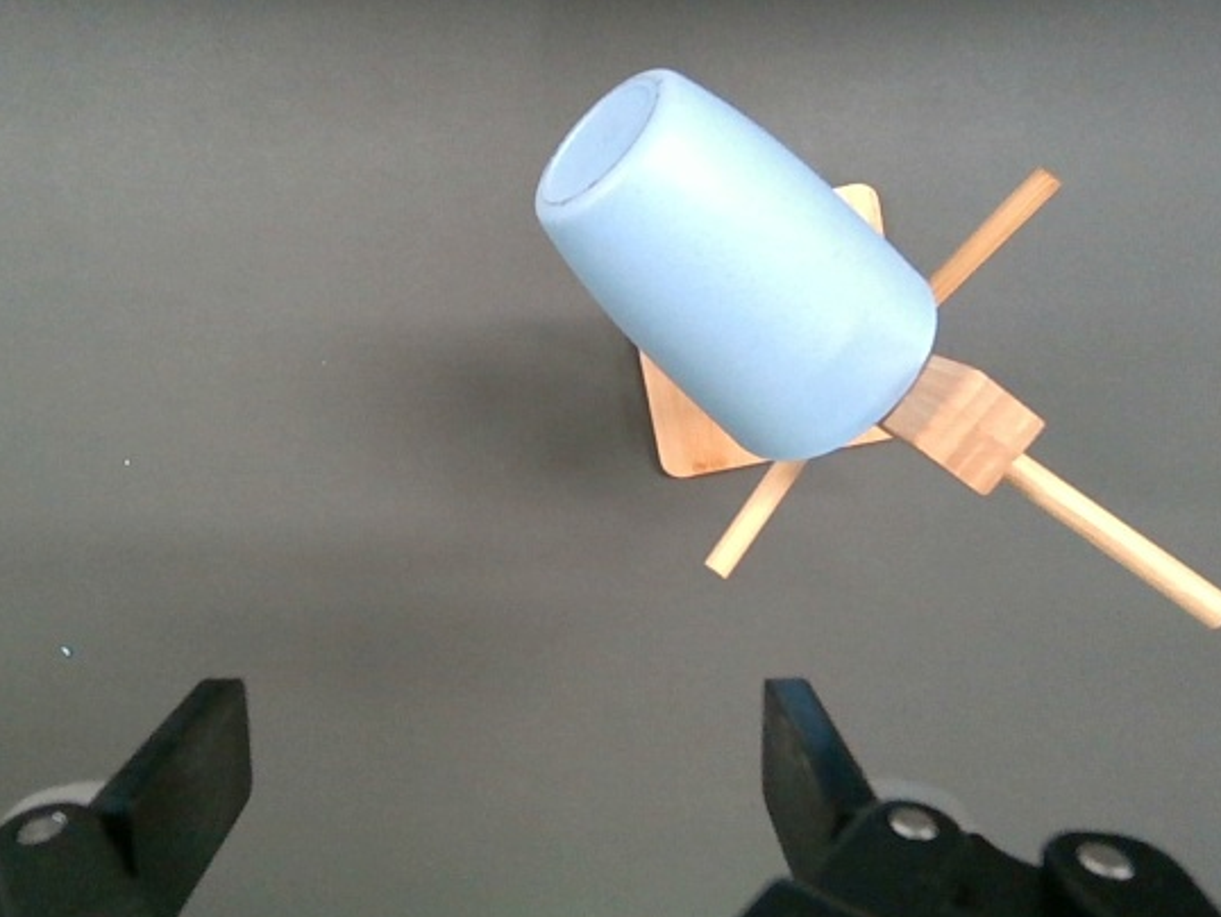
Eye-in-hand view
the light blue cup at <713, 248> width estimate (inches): 2.7
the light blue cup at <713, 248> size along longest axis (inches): 4.8
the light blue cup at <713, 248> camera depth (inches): 9.0
